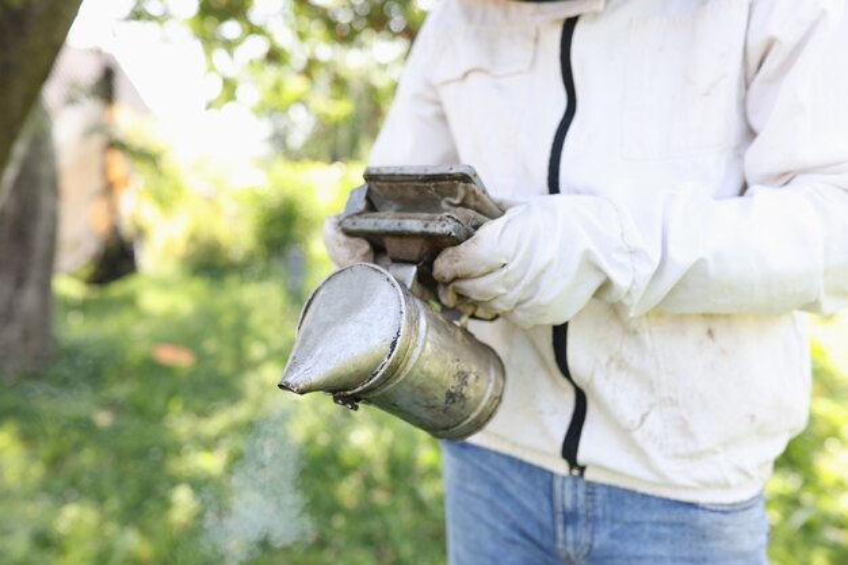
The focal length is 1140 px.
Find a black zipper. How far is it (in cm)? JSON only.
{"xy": [556, 189], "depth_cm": 119.0}
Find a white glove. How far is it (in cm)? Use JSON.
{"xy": [542, 260], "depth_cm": 109.1}
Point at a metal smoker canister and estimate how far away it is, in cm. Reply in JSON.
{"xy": [393, 355], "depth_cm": 105.1}
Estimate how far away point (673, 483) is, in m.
1.175
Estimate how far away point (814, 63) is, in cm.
107.1
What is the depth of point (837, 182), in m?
1.079
